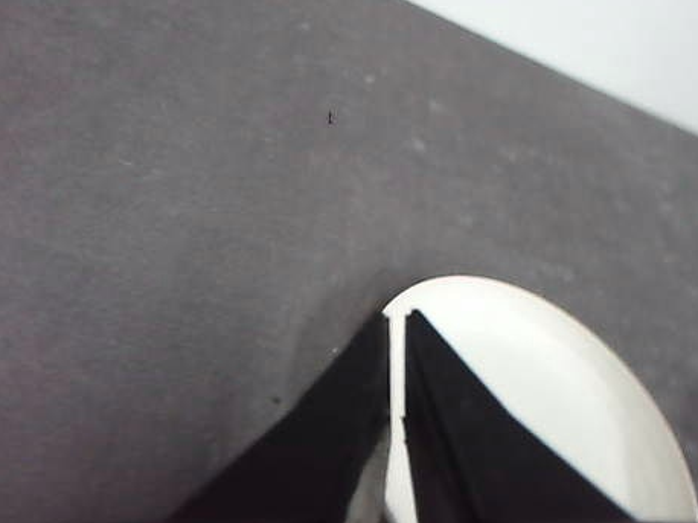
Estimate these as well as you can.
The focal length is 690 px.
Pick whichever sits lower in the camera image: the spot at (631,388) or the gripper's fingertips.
the spot at (631,388)
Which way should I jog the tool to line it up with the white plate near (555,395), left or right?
right
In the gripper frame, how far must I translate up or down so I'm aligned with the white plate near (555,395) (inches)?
8.1 inches down
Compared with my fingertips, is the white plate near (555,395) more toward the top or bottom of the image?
bottom
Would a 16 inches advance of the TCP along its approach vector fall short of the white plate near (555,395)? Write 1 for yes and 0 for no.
0
